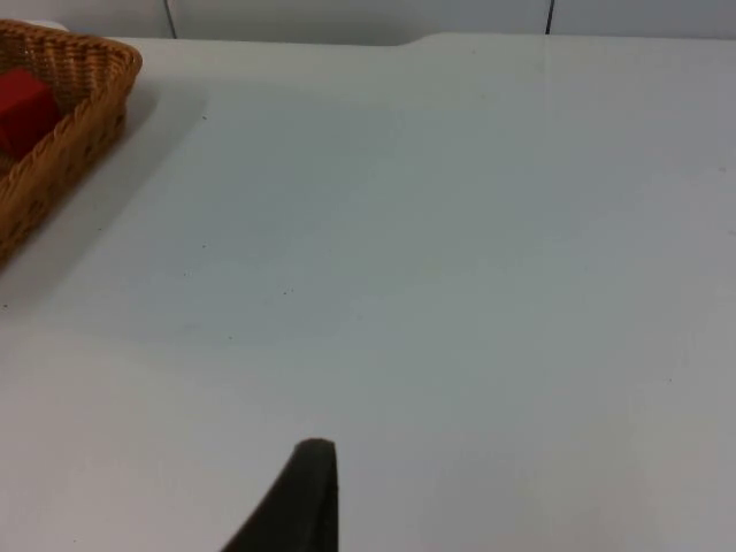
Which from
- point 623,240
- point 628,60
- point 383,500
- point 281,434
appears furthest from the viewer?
point 628,60

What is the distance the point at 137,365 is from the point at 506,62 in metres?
0.454

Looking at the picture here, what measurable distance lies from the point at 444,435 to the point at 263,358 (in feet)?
0.435

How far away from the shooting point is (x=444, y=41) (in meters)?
0.716

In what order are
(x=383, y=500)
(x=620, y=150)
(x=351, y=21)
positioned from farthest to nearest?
(x=351, y=21) → (x=620, y=150) → (x=383, y=500)

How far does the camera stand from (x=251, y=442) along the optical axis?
1.424 feet

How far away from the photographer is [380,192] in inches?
22.67

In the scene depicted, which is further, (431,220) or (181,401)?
(431,220)

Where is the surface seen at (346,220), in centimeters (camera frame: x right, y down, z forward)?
(-1.6, -6.0, 55.7)

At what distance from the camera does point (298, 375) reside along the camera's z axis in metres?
0.464

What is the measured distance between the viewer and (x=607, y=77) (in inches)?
26.19

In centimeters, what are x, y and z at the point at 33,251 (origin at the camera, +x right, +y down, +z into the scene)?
(-25.8, -3.5, 54.8)

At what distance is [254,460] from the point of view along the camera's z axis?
0.426 metres

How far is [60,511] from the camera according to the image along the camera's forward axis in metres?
0.411

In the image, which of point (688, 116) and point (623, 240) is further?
point (688, 116)

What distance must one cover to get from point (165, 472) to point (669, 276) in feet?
1.207

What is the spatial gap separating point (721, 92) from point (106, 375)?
0.576 meters

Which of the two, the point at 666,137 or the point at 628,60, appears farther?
the point at 628,60

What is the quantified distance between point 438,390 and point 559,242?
0.163m

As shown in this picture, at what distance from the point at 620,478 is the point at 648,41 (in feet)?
1.577

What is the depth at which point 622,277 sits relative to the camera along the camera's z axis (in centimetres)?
50.7

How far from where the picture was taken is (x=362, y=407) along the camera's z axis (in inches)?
17.57

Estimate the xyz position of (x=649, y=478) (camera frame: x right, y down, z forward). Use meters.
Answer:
(0.163, 0.106, 0.409)
